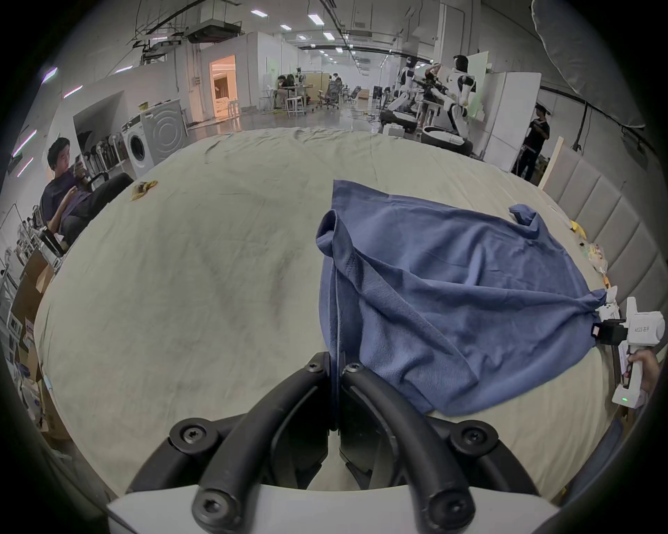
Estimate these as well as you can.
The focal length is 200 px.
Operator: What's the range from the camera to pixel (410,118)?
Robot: 2756 millimeters
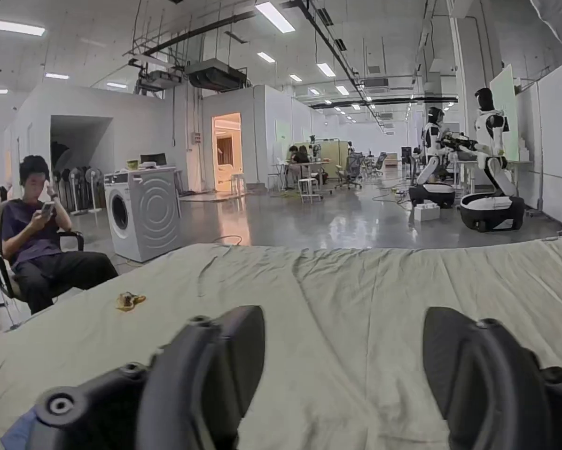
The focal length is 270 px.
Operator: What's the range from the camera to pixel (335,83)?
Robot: 7106 millimeters
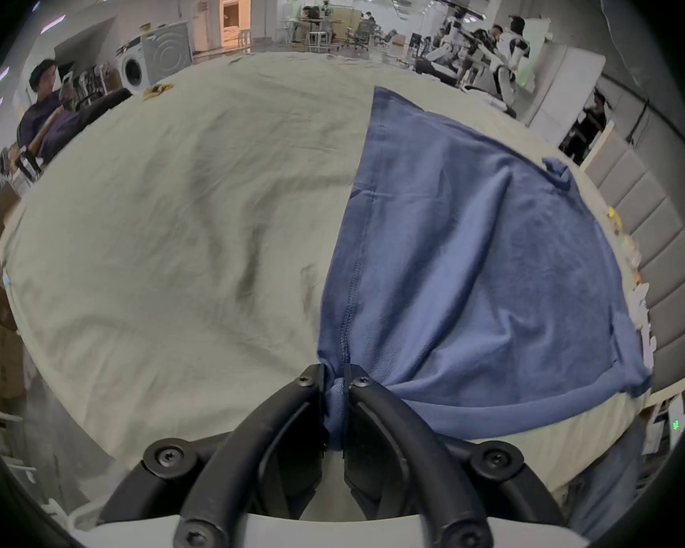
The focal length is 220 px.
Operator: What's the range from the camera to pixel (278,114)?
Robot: 253 millimeters
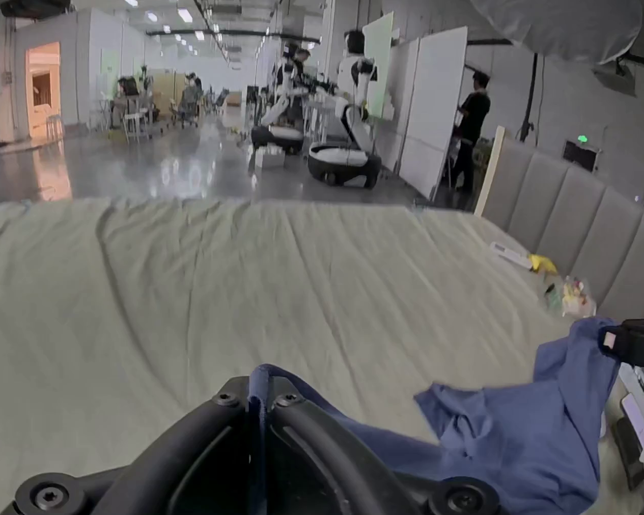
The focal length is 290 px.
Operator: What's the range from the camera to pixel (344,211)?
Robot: 918 millimeters
